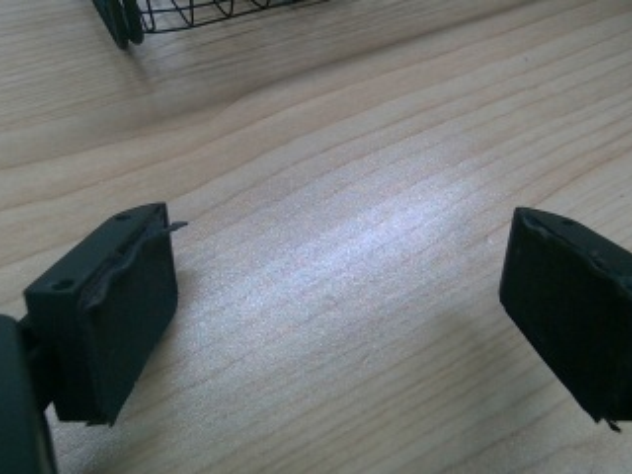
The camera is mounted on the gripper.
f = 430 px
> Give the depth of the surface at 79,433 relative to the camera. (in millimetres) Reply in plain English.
The estimated depth of the surface at 79,433 from the camera is 90mm.
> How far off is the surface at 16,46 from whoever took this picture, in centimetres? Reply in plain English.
The z-distance from the camera to the surface at 16,46 is 13.2cm.
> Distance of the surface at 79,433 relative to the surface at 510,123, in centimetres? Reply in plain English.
Taking depth into account, the surface at 510,123 and the surface at 79,433 are 15.3cm apart.
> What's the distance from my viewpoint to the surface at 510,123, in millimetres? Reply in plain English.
The distance between the lens and the surface at 510,123 is 147mm.
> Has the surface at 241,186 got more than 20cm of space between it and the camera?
nope
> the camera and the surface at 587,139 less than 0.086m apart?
nope
